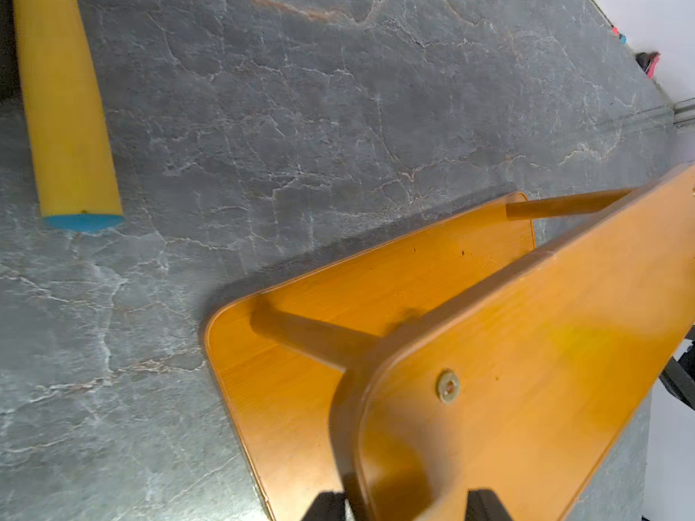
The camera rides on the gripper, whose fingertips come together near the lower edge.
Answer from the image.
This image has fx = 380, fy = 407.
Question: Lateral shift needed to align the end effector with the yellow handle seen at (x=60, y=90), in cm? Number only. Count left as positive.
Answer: +12.3

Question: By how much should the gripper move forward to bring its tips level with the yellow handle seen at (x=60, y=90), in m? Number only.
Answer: 0.092

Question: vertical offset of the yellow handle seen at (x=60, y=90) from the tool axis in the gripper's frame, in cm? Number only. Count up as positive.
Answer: +8.9

